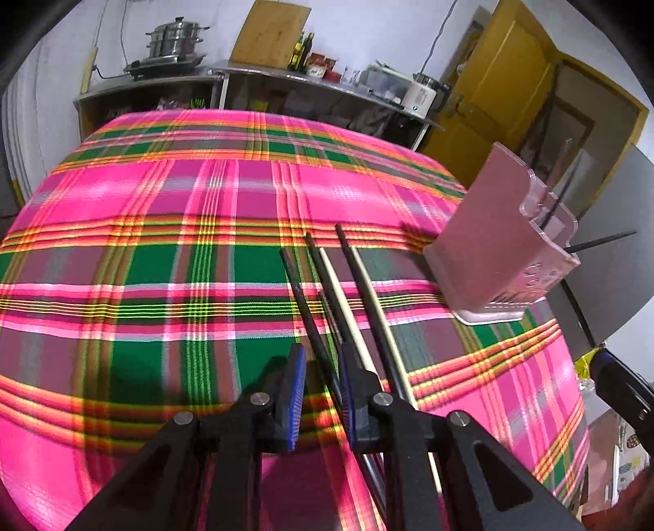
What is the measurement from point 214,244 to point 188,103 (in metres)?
1.078

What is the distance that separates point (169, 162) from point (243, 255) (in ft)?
0.541

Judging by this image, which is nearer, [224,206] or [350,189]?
[224,206]

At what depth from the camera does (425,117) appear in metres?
1.016

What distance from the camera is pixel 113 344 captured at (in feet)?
0.343

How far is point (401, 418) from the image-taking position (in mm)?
68

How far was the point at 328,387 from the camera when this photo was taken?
13.6 cm

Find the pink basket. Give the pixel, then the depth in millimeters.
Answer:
(494, 249), 167 millimeters

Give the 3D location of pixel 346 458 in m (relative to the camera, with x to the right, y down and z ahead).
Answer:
(0.012, 0.095, 0.113)

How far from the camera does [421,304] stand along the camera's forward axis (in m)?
0.196

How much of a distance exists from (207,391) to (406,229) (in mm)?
240

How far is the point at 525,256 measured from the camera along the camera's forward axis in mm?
142

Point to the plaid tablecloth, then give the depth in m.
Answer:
(163, 253), 0.152 m

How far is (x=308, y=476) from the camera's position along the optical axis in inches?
4.04

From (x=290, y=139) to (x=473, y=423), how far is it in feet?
1.262

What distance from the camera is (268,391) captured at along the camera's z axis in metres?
0.085

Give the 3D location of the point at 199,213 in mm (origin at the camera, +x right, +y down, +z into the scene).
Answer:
(-102, -60, 183)

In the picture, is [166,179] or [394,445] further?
[166,179]
